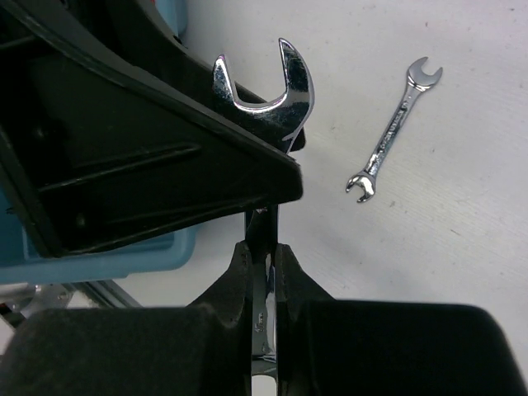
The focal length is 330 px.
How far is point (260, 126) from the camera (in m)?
0.126
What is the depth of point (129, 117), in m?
0.101
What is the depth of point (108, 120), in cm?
10.1
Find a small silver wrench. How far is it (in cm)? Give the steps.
Location: (421, 82)
Edge pixels: (359, 187), (424, 73)
Apparent span = √((424 − 359)² + (187 − 73)²) = 131 px
True span ≈ 13.0 cm
Depth = focal length × true span ÷ apparent span = 330 × 13.0 ÷ 131 = 32.7 cm
